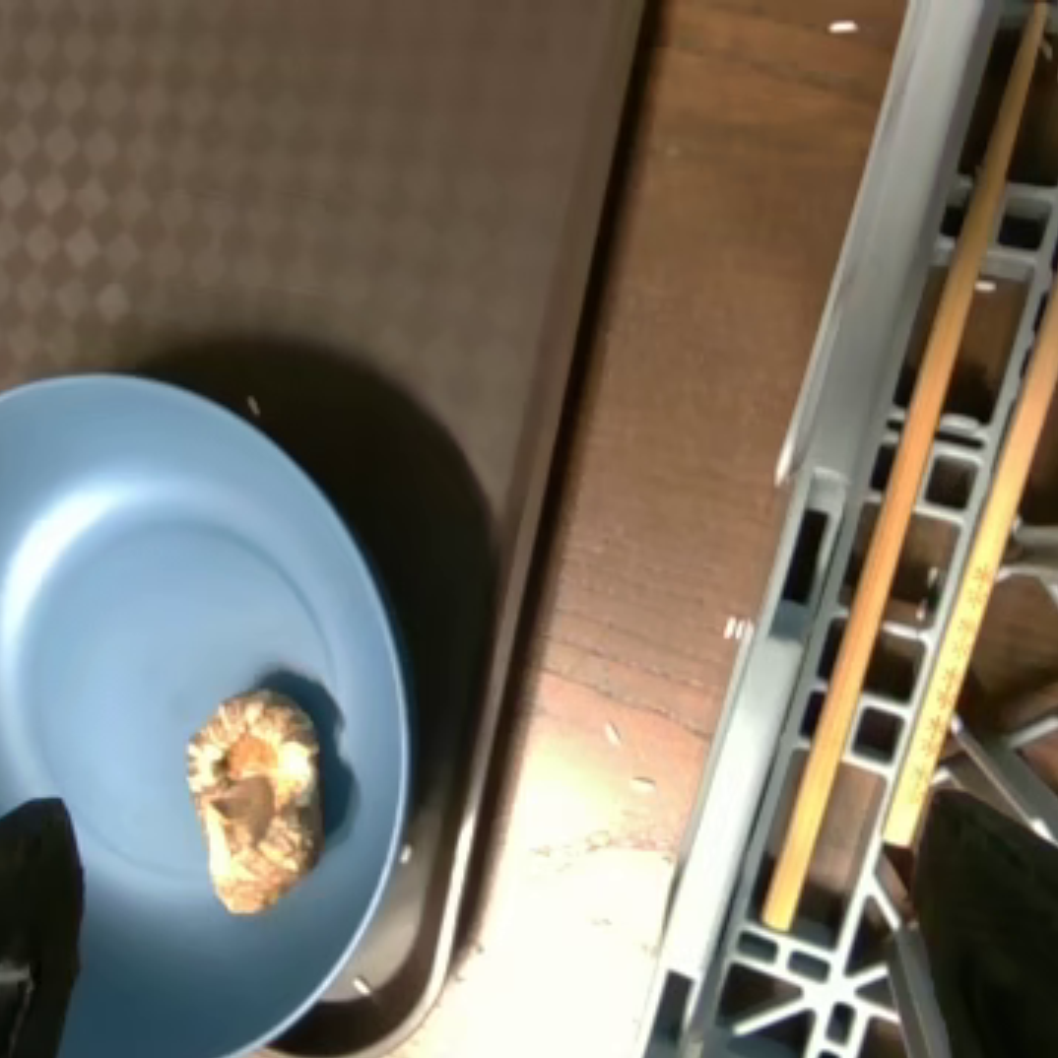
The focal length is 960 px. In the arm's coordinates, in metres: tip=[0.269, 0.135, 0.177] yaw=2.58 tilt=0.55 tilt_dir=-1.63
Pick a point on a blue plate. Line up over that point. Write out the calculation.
Blue plate: at (104, 574)
Spot straight below the gripper: (695, 680)
Error right in the image ≈ -0.193 m
Error up in the image ≈ 0.030 m
Image right, in the arm's axes = (cos(yaw), sin(yaw)) = (cos(2.58), sin(2.58)) = (-0.846, 0.533)
Image up, in the arm's axes = (-sin(yaw), cos(yaw)) = (-0.533, -0.846)
Move = error right · image right + error up · image up = -0.193 · (-0.846, 0.533) + 0.030 · (-0.533, -0.846) = (0.147, -0.128) m
Target = tip + move = (0.269, 0.135) + (0.147, -0.128) = (0.416, 0.007) m
Distance to move = √(0.147² + (-0.128)²) = 0.195 m
Lined up before moving (within 0.02 m)? 0.195 ≥ 0.02, so no
